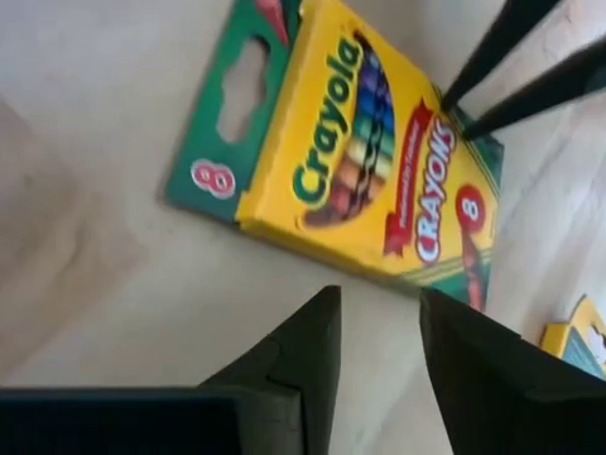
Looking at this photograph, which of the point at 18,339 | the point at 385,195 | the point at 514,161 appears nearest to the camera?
the point at 18,339

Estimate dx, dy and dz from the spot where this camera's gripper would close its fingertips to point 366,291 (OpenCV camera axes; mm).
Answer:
(-1, 1, 23)

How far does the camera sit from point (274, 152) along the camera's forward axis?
0.105 metres

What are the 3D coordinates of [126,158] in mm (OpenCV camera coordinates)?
(-38, -15, 93)

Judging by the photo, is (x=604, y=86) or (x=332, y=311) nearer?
(x=332, y=311)

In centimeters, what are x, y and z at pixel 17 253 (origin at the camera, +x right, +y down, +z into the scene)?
(-5.4, 0.5, 8.2)

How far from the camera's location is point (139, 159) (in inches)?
3.70

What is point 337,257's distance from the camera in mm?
116

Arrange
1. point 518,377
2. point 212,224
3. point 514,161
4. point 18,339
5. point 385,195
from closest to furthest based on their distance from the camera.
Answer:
point 518,377
point 18,339
point 212,224
point 385,195
point 514,161

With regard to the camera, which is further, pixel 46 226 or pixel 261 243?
pixel 261 243

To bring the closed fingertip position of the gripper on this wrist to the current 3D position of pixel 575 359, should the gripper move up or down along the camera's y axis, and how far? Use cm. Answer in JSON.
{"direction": "down", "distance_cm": 4.6}

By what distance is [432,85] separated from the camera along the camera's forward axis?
14.2 cm

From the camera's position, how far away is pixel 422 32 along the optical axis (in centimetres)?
14.4

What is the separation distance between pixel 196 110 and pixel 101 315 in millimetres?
51

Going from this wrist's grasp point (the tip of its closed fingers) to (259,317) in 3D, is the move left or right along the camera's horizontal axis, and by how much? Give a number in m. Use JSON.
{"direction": "left", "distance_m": 0.033}

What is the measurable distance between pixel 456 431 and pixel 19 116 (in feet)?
0.344

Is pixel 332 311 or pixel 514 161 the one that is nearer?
pixel 332 311

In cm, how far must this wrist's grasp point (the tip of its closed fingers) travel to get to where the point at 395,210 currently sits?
3.2

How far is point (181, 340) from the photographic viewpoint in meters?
0.099

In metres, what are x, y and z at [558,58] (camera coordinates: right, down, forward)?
(0.134, -0.089, 0.201)

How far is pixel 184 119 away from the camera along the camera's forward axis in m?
0.099

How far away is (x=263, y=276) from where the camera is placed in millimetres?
110

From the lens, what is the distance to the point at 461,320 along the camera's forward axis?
81 millimetres

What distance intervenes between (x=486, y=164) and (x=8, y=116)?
5.86 inches

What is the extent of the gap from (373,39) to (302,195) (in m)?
0.057
